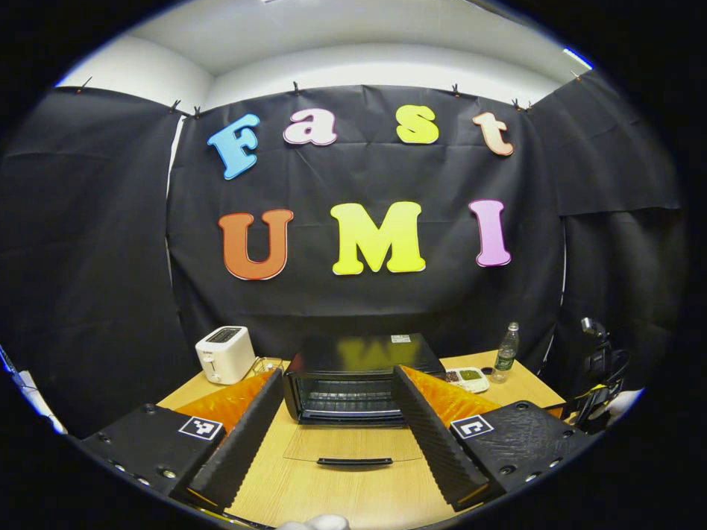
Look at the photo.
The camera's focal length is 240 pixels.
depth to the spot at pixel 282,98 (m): 0.763
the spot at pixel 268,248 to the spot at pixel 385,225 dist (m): 0.416
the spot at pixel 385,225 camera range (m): 0.803
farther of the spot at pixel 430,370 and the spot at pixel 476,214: spot at pixel 476,214
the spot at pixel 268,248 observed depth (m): 0.799
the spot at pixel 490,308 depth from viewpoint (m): 0.795
